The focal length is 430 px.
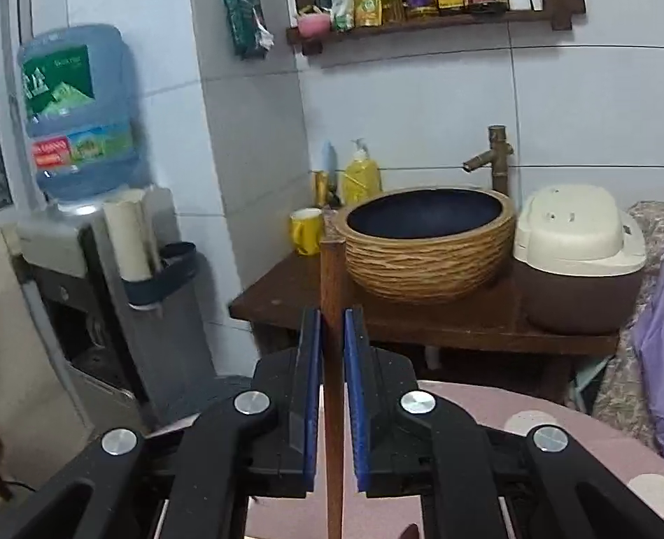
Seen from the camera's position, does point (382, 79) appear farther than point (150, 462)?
Yes

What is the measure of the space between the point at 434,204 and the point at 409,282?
1.032ft

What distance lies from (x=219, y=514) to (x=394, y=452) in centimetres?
3.4

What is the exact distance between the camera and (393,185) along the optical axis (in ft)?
3.770

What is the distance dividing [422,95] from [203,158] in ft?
1.849

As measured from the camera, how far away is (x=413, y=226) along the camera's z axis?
1.004 m

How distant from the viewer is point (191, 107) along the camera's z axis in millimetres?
835

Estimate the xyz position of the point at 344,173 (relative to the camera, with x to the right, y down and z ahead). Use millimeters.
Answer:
(33, -254, 1116)

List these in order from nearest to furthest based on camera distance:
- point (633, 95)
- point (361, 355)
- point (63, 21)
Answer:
point (361, 355)
point (633, 95)
point (63, 21)

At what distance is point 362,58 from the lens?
1.028 m

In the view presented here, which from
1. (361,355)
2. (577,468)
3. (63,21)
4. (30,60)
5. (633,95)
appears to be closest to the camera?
(577,468)

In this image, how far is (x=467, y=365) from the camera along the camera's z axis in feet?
2.978

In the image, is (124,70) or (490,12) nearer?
(490,12)

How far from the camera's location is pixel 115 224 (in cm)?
75.7

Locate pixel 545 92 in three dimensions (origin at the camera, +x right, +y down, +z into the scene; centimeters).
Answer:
(51.7, -40.9, 87.7)

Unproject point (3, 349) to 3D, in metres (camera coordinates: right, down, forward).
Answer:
(-0.834, 0.238, 0.854)

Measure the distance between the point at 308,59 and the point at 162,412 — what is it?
101.9cm

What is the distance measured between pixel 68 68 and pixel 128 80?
0.666 feet

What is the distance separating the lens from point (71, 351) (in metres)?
0.996

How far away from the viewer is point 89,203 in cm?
82.6

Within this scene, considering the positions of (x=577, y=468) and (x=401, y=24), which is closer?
(x=577, y=468)

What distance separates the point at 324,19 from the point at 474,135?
0.479 meters

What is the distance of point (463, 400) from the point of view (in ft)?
1.827
